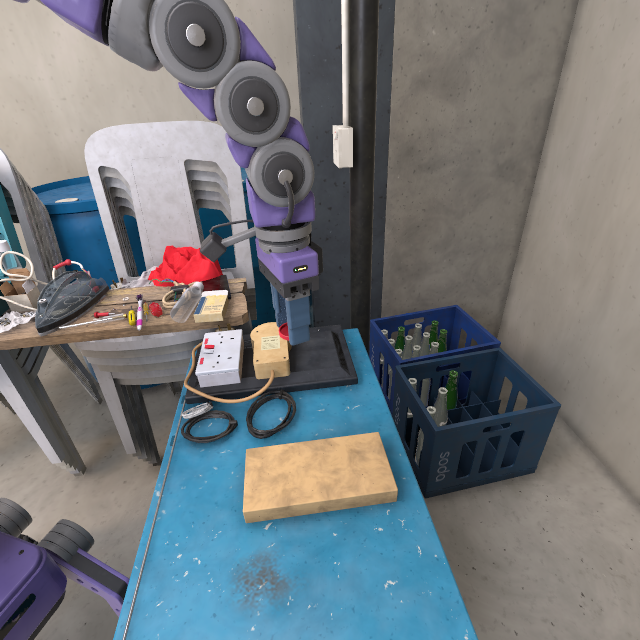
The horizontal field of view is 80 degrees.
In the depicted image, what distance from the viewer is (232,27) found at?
12.77 inches

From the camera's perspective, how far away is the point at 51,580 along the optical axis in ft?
2.302

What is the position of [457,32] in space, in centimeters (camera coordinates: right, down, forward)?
(41.8, -87.4, 115.2)

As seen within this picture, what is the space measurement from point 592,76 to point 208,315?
1.312 meters

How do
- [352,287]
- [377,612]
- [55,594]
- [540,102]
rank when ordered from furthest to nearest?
1. [540,102]
2. [352,287]
3. [55,594]
4. [377,612]

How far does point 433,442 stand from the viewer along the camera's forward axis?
104.0cm

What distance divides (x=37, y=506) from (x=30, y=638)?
2.115ft

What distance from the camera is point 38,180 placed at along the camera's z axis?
5.828ft

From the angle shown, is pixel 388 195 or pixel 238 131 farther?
pixel 388 195

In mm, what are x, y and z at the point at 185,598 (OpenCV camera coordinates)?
(-171, 354, 482)

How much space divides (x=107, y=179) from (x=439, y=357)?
1.194 meters

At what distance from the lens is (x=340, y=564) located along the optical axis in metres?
0.507

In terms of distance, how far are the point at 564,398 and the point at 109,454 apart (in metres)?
1.667

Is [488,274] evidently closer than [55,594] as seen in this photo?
No

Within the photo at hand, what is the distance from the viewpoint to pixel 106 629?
919 millimetres

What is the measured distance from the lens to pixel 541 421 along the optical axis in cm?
109.0

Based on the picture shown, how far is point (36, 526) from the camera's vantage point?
3.771 feet

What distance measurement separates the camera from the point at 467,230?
1493 mm

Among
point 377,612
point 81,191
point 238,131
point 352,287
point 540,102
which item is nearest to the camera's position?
point 238,131

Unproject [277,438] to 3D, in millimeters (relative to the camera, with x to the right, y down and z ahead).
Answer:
(-78, 217, 695)

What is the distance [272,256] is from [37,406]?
1.031m

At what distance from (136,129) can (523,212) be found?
1384 millimetres

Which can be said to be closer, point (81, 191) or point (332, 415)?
point (332, 415)
